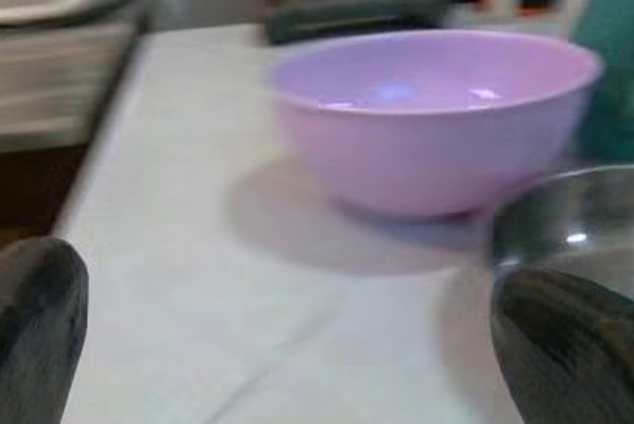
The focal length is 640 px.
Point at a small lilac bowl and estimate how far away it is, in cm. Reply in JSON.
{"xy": [416, 124], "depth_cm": 23.1}
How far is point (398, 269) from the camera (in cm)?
26.0
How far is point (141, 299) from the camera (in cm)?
25.7
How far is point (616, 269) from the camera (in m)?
0.237
